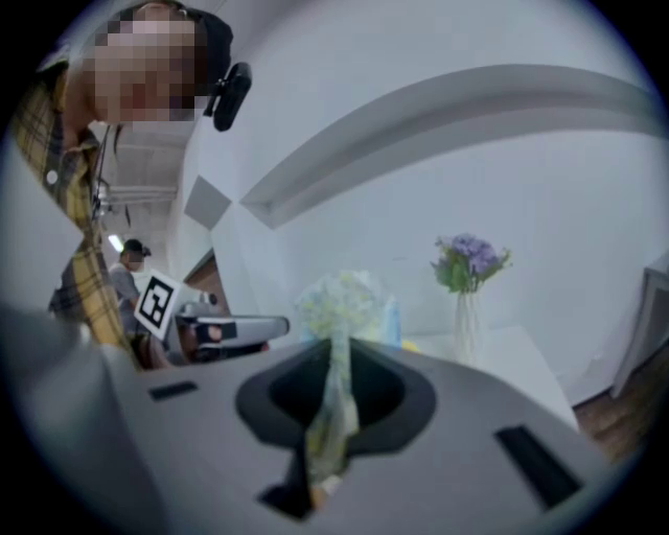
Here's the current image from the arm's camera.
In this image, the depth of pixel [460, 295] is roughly 26.6 cm.
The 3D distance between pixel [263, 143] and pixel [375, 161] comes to 44.2 cm.
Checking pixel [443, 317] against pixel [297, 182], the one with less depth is pixel [443, 317].
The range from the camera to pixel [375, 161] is 46.6 cm.
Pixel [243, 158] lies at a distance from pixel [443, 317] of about 104.4 cm.
